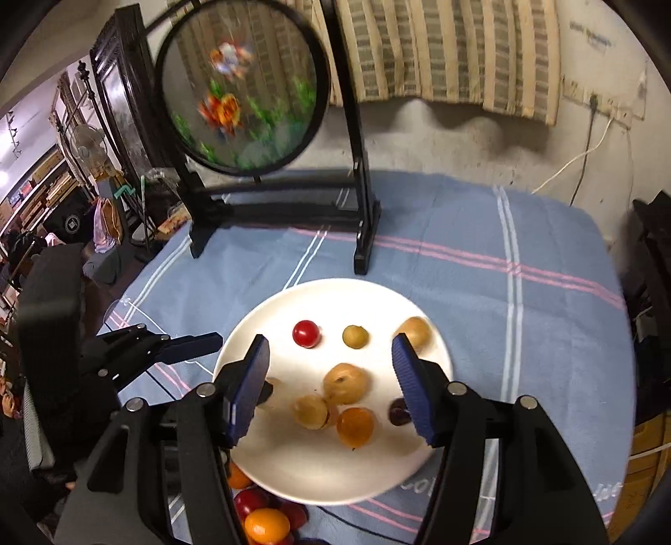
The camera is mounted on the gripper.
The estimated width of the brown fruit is 0.05 metres.
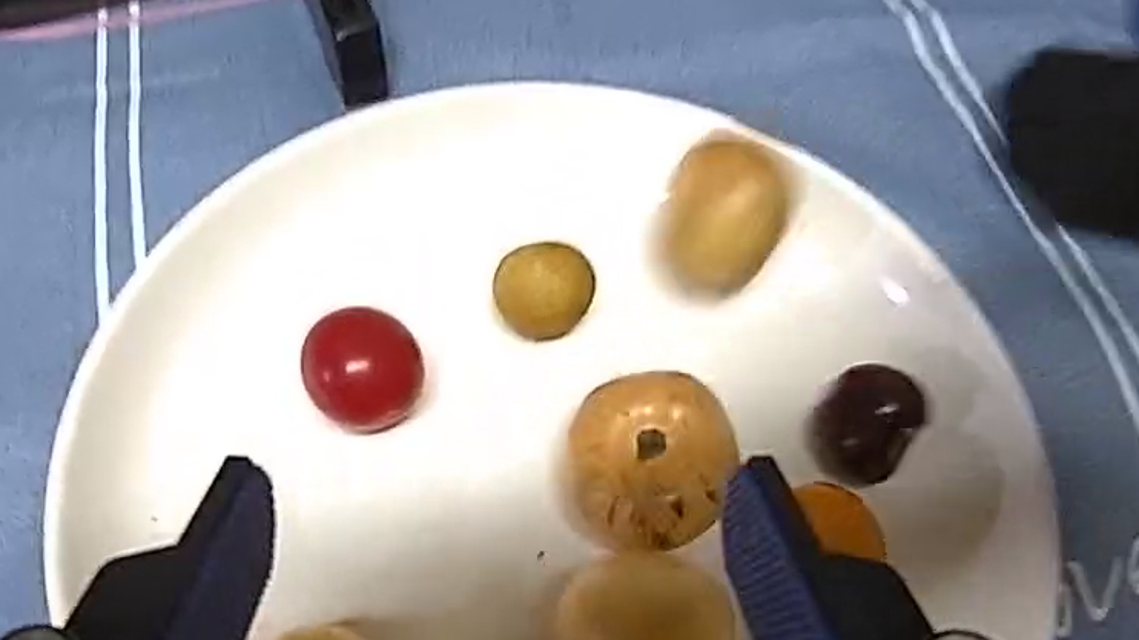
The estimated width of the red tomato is 0.03 metres.
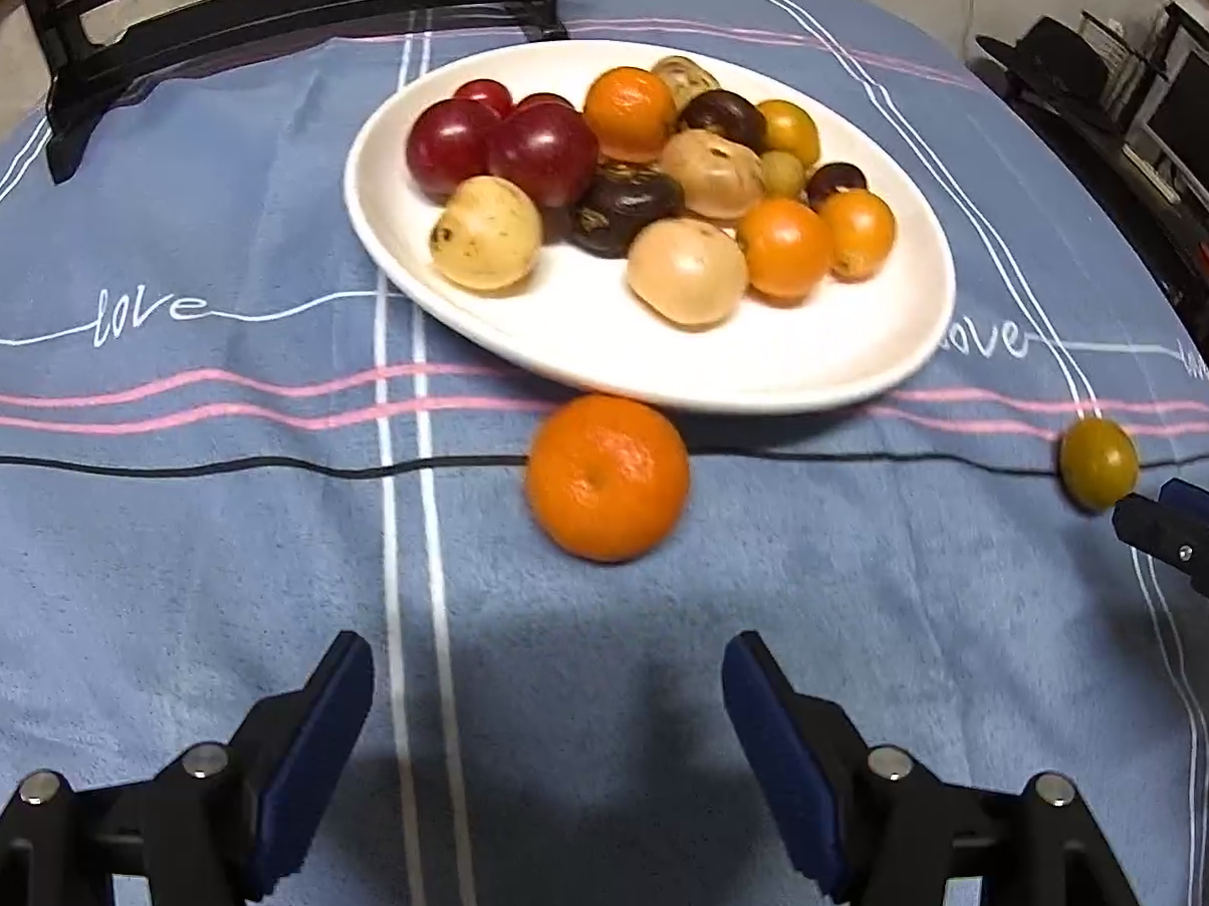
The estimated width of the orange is 0.04 metres.
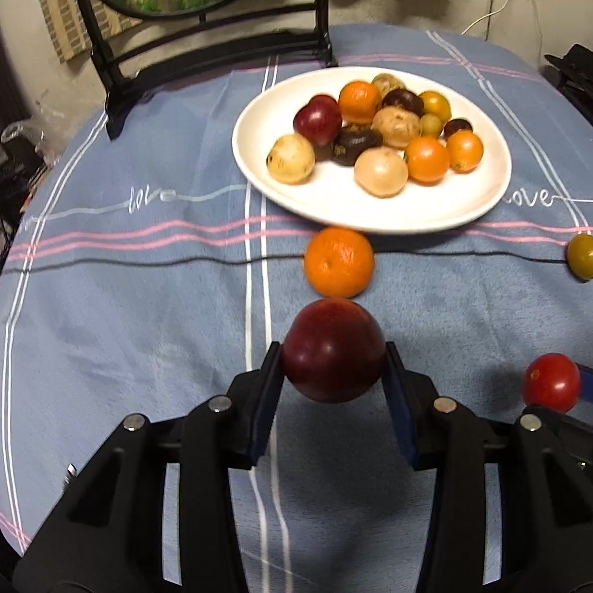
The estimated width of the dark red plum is 0.04 metres.
